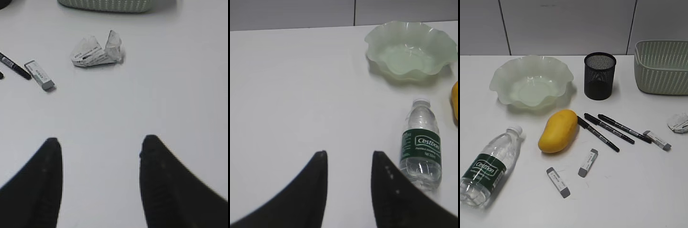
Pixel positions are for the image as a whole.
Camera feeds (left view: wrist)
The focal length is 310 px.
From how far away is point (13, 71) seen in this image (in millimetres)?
423

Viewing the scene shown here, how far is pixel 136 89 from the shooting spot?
41.5 cm

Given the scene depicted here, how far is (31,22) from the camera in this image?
0.478 meters

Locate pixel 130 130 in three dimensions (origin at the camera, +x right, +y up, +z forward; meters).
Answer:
(0.020, -0.020, 0.379)

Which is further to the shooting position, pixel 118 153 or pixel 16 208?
pixel 118 153

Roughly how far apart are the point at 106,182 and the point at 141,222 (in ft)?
0.176

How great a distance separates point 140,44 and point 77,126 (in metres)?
0.169

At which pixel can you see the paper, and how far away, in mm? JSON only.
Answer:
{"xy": [97, 51], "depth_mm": 426}

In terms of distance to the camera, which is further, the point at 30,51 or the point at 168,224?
the point at 30,51

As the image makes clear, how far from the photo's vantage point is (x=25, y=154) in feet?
1.166

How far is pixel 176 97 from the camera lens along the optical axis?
411 mm

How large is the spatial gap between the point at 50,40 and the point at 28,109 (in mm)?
126

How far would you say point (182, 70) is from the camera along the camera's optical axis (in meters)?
0.438

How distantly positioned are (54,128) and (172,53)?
0.683 ft

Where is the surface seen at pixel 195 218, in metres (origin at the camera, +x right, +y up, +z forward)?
(0.018, -0.023, 0.071)

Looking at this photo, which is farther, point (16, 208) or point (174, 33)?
point (174, 33)

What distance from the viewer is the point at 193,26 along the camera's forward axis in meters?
0.491

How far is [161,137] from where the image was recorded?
376 millimetres
